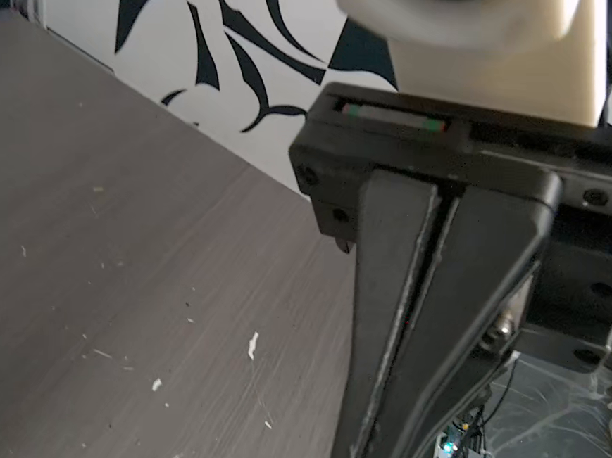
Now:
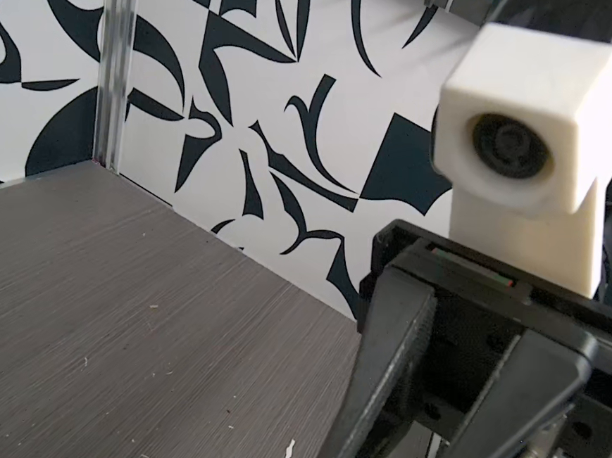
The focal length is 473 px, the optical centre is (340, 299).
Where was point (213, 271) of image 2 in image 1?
[164, 149]
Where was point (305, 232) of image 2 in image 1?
[267, 107]
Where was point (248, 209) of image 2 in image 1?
[201, 77]
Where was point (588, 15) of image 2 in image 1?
moved
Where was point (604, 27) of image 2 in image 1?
moved
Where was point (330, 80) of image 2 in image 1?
out of view
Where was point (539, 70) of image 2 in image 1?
out of view
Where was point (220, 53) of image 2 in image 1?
out of view
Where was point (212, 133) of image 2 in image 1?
out of view
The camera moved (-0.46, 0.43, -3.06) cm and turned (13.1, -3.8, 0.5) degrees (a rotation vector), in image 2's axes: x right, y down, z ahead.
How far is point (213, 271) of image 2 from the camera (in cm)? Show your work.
In image 1: (164, 149)
Lens distortion: small, but non-square pixels can throw off triangulation
Depth ≈ 73.8 cm
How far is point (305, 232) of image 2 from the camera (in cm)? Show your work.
In image 1: (267, 107)
Lens distortion: small, but non-square pixels can throw off triangulation
Depth ≈ 82.7 cm
